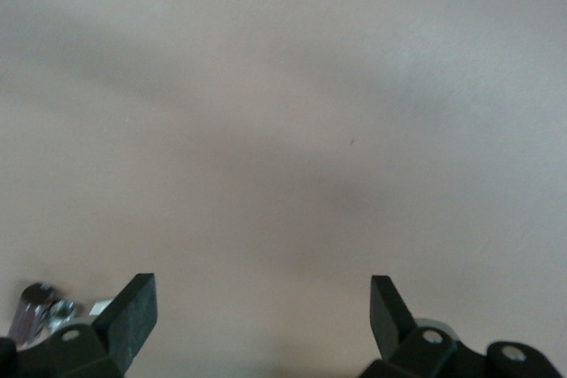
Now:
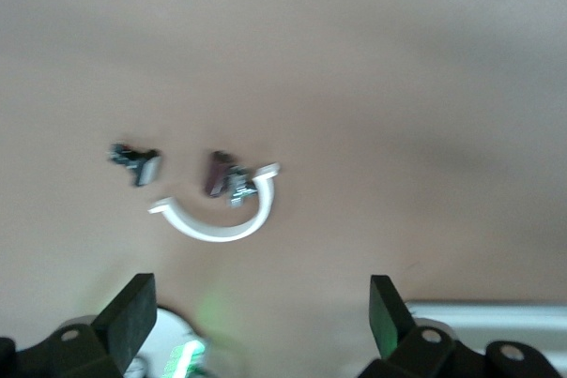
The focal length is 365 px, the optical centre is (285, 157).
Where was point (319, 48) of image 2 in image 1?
[172, 178]
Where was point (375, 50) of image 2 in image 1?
[239, 185]
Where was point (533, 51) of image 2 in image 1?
[405, 200]
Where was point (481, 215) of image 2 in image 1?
[353, 352]
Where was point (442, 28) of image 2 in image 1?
[314, 170]
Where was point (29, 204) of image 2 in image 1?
out of view
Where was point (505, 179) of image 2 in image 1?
hidden
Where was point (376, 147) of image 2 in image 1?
[240, 285]
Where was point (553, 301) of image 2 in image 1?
out of view
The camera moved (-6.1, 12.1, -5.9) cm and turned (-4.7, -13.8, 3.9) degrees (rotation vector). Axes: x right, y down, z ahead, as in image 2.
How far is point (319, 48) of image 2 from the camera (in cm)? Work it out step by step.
Match in image 1: (172, 178)
Lens distortion: small
Without the rotation = (172, 178) rotated by (4.7, 13.8, -3.9) degrees = (264, 152)
Disparity in y = 152 - 48 = 104 px
Pixels from centre = 152 - 157 = -5 px
Depth = (focal length * move down - pixels from centre * move ahead) / disparity = (365 * 12.1 - (-5) * (-5.9)) / 104 = (4416.5 - 29.5) / 104 = 4387 / 104 = 42.2 cm
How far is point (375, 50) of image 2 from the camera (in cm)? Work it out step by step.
Match in image 1: (239, 185)
Lens distortion: small
Without the rotation = (239, 185) rotated by (4.7, 13.8, -3.9) degrees = (328, 155)
Disparity in y = 155 - 50 = 105 px
Pixels from centre = 155 - 157 = -2 px
Depth = (focal length * move down - pixels from centre * move ahead) / disparity = (365 * 12.1 - (-2) * (-5.9)) / 105 = (4416.5 - 11.8) / 105 = 4404.7 / 105 = 41.9 cm
